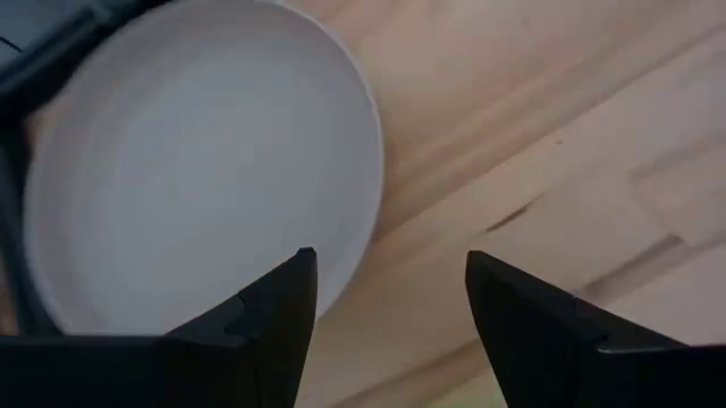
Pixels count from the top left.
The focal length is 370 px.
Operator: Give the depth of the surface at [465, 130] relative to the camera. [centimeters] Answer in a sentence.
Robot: Relative to the camera, the surface at [465, 130] sits at a depth of 16.0 centimeters.
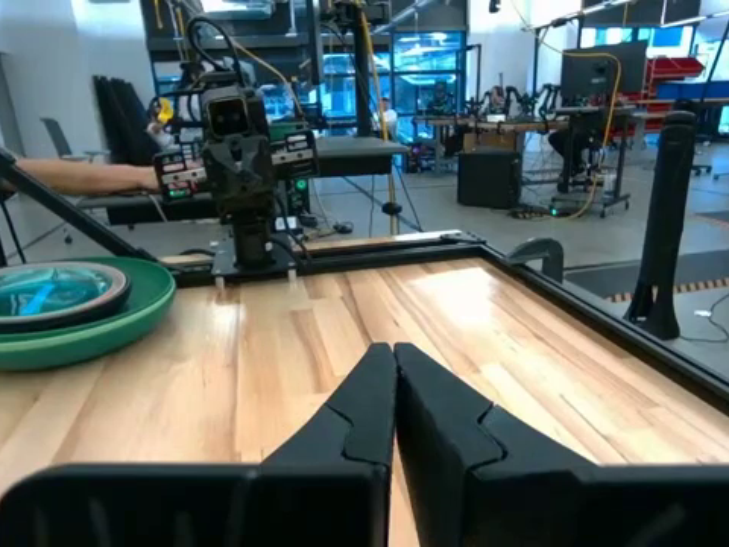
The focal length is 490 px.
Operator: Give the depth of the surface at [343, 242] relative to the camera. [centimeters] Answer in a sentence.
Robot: Relative to the camera, the surface at [343, 242] sits at a depth of 87.9 centimeters.
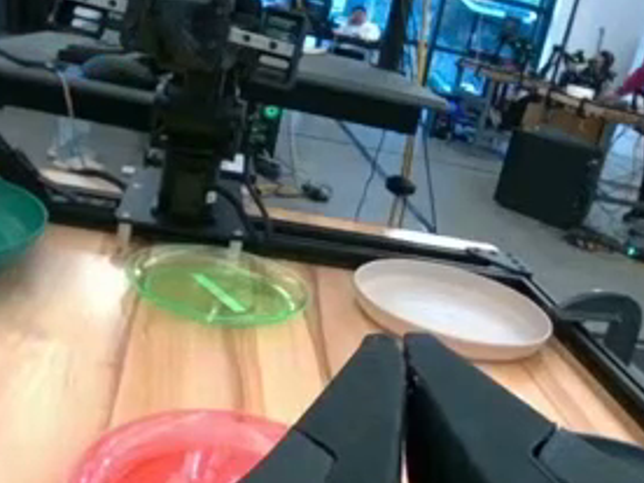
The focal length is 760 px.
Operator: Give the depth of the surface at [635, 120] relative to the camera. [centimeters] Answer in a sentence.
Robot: Relative to the camera, the surface at [635, 120] sits at a depth of 464.0 centimeters.
